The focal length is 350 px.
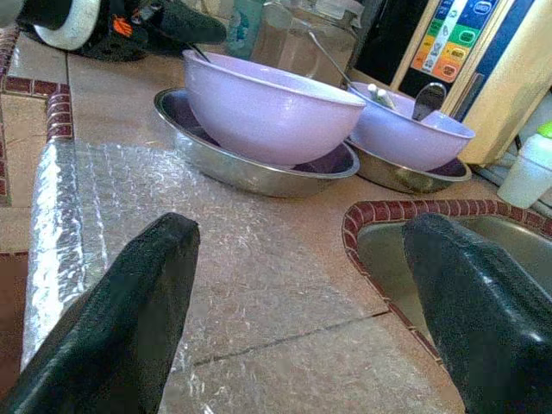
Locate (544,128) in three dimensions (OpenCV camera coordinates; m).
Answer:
(0.298, -0.083, 0.381)

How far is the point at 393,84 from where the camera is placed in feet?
1.53

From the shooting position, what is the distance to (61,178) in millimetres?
194

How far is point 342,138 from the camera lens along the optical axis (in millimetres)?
245

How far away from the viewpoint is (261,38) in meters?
0.48

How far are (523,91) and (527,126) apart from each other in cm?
10.4

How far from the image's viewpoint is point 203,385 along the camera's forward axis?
0.12 metres

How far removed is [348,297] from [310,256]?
0.106 ft

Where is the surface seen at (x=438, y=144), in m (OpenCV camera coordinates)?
(0.152, -0.055, 0.322)

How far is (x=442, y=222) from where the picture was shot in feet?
0.29

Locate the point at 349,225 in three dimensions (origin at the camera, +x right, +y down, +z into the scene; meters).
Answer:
(0.053, 0.016, 0.249)

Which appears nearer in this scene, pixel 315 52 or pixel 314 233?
pixel 314 233

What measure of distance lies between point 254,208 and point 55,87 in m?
0.22

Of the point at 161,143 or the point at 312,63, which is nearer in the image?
the point at 161,143

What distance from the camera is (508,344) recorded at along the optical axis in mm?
59

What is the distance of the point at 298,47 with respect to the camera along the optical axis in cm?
43.6

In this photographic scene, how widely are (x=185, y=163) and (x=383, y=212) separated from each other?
0.17m

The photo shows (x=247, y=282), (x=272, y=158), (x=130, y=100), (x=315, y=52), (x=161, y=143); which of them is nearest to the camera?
(x=247, y=282)

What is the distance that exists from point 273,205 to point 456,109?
290 millimetres

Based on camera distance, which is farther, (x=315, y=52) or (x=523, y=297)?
(x=315, y=52)

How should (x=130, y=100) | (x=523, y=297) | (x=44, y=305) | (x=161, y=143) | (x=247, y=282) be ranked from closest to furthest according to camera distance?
(x=523, y=297), (x=44, y=305), (x=247, y=282), (x=161, y=143), (x=130, y=100)

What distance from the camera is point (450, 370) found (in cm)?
7.7

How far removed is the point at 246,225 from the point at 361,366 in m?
0.10
